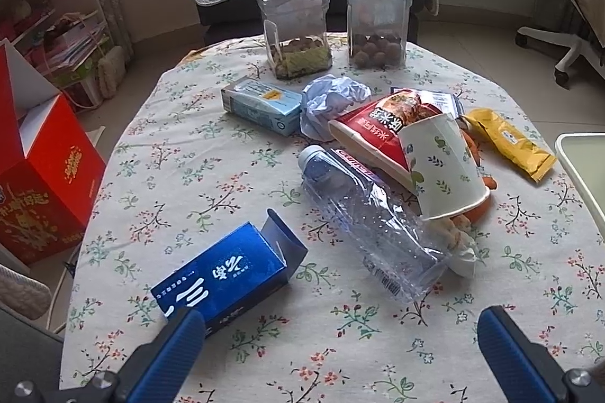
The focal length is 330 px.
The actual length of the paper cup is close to 3.2in.
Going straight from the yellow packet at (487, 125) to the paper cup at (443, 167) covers 7.2in.
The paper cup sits 9.7in from the camera.
